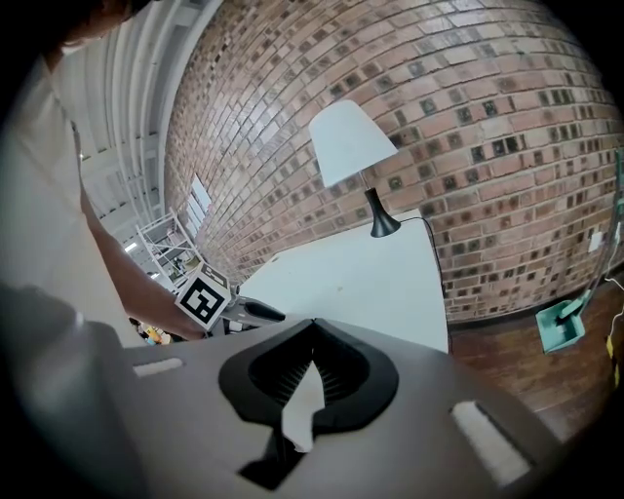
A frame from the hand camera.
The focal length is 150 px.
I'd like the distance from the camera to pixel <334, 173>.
33 cm

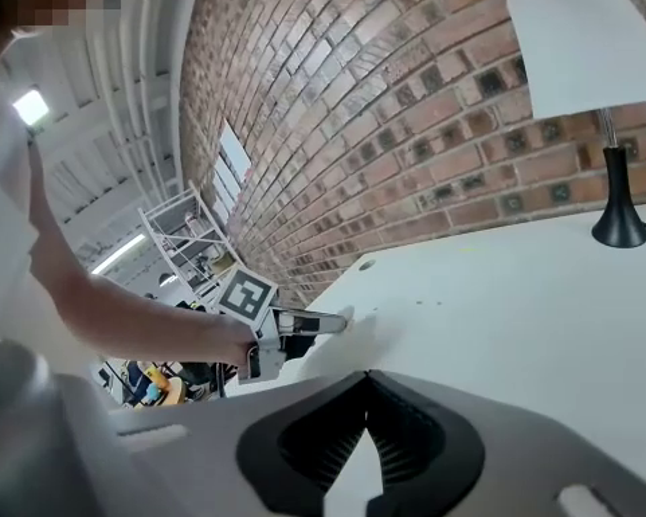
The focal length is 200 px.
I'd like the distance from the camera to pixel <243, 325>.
26 cm

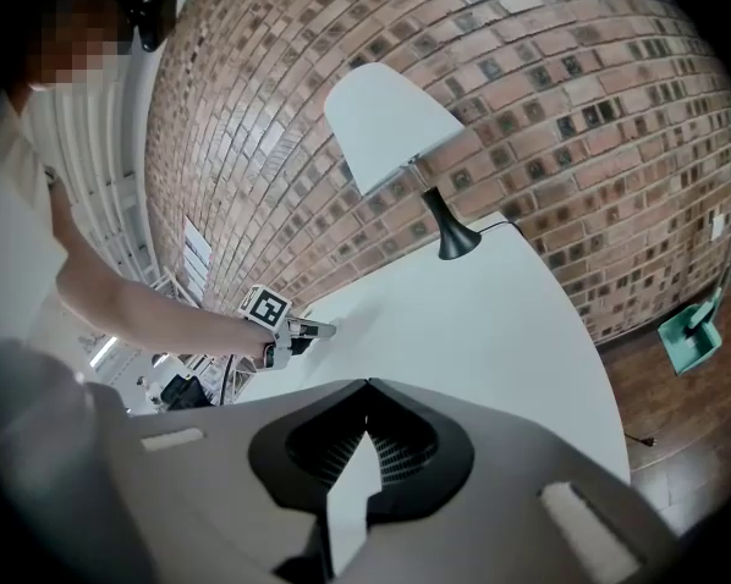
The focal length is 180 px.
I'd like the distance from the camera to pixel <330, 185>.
48 cm

